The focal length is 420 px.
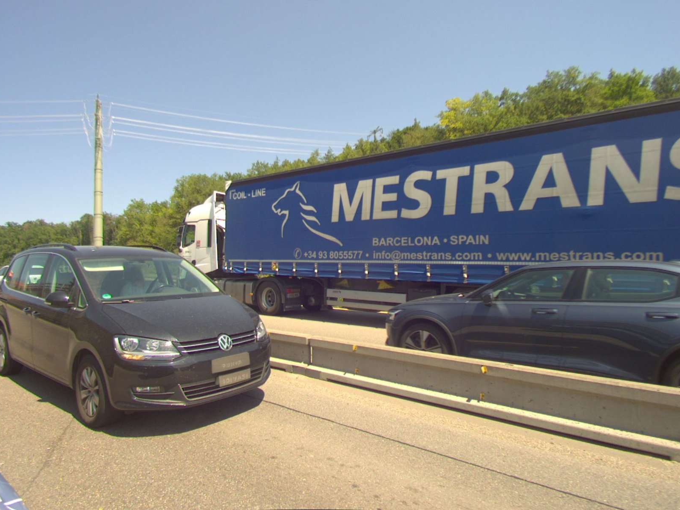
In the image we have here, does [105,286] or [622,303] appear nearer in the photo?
[622,303]

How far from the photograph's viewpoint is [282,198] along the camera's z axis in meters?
11.8

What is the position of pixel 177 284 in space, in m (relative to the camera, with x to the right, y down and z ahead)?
(-2.20, 0.38, 5.60)

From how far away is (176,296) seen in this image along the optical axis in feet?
16.3

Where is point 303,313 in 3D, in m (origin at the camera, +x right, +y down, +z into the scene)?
(-0.99, 1.50, 11.14)

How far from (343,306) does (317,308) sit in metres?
0.82

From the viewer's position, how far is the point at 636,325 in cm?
411

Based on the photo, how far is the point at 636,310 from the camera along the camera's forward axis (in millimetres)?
4229

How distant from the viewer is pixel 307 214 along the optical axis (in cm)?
1114

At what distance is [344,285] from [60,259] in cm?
762

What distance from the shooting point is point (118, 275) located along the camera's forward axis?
5891mm

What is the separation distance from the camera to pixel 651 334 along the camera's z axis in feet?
13.4

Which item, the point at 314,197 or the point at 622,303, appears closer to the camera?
the point at 622,303

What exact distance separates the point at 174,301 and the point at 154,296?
0.22 metres

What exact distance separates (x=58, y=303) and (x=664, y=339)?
6.09 meters

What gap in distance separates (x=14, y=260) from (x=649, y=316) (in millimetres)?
7730

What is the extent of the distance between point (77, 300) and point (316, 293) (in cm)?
694

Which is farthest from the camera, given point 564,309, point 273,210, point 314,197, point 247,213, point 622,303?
point 247,213

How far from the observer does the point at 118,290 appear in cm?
589

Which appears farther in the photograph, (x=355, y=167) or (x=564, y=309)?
(x=355, y=167)

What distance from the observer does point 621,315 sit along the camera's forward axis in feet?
14.0

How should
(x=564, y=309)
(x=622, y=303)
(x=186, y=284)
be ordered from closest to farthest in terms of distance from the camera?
1. (x=622, y=303)
2. (x=564, y=309)
3. (x=186, y=284)

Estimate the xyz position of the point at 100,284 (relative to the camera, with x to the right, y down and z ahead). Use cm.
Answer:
(-339, 41, 582)
